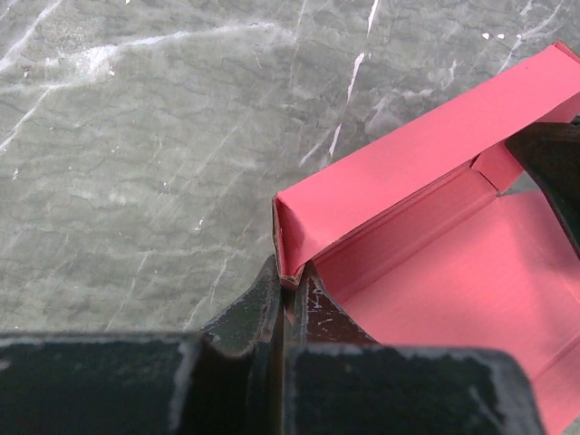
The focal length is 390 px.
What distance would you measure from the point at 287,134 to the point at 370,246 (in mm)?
68

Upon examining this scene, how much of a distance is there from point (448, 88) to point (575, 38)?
104 millimetres

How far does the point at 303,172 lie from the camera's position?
191 millimetres

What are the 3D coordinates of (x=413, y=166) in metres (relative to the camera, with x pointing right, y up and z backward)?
(0.038, 0.016, -0.119)

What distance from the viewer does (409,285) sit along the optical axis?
18.7 centimetres

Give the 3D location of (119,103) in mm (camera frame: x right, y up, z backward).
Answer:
(-75, 50, -176)

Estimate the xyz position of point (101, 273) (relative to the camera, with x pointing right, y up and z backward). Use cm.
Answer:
(-8.0, -2.4, -16.9)

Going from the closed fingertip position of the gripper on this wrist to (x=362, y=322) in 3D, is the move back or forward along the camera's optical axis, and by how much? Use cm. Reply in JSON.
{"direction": "forward", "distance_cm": 3.2}

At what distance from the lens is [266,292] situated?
0.106m

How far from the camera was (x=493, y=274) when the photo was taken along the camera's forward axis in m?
0.189

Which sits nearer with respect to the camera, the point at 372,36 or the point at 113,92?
the point at 113,92

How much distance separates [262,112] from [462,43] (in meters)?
0.125

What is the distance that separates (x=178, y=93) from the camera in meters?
0.181

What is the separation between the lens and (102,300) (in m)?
0.169

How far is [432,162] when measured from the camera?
119mm

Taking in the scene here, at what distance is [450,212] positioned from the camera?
19.8cm

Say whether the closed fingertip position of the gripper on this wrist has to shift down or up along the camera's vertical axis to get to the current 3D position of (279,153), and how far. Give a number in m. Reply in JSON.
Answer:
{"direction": "up", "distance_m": 0.049}

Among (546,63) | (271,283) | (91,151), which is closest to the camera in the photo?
(271,283)

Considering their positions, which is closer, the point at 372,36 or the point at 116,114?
the point at 116,114

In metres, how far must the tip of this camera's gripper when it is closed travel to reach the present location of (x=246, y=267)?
0.040

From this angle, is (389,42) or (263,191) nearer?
(263,191)

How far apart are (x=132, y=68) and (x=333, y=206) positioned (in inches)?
4.81

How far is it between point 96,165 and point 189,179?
1.53 inches

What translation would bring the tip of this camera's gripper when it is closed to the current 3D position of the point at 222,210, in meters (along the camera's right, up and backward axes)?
(-0.033, 0.022, -0.033)

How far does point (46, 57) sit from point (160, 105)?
4.9 centimetres

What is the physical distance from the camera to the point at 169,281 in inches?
6.89

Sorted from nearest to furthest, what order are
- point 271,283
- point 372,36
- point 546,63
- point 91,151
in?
point 271,283 → point 546,63 → point 91,151 → point 372,36
